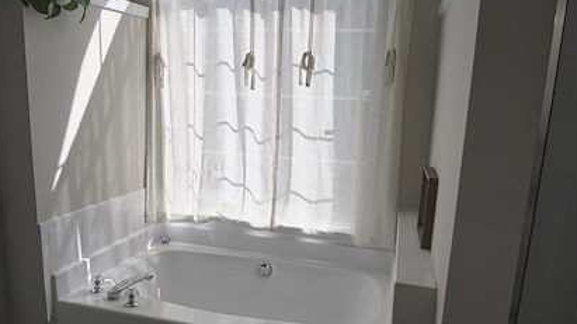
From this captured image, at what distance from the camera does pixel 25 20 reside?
1.83 m

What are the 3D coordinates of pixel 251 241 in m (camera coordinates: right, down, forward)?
(-0.22, 0.48, 2.72)

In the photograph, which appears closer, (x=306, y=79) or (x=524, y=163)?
(x=524, y=163)

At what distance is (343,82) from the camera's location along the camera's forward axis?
2439 mm

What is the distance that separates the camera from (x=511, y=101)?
120 centimetres

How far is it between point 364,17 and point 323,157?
74 cm

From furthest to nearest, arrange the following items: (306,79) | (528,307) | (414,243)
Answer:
(306,79) → (414,243) → (528,307)

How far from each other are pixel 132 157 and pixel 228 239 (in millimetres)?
743

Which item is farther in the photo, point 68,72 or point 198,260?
point 198,260

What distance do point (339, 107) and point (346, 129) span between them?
12 centimetres

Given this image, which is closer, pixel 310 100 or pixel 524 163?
pixel 524 163

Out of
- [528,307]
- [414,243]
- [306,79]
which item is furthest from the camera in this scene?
[306,79]

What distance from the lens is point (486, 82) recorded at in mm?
1210

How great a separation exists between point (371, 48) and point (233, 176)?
1023mm

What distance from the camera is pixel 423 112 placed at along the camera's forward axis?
2.44 m

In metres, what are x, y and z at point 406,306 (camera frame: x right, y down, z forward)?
(0.41, 0.51, 1.59)

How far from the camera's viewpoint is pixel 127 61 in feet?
8.19

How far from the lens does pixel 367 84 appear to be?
241cm

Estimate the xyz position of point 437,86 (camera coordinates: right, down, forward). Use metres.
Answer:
(0.71, -0.36, 2.30)

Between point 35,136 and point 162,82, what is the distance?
0.89 metres

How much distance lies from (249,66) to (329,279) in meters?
1.25

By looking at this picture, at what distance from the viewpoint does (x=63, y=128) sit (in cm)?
208

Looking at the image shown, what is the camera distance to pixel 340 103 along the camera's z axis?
96.7 inches
